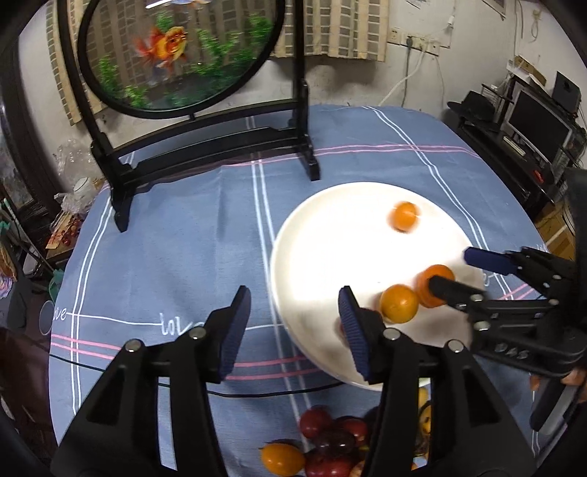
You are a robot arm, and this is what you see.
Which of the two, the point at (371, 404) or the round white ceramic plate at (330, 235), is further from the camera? That's the round white ceramic plate at (330, 235).
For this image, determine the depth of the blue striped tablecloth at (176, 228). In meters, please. Roughly 0.291 meters from the viewpoint.
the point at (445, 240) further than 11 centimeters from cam yes
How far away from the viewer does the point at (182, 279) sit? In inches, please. The depth is 9.6 inches.
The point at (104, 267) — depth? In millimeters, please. Maybe 249 millimeters.
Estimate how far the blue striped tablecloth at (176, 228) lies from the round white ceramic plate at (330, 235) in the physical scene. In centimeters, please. ~21.3 centimeters
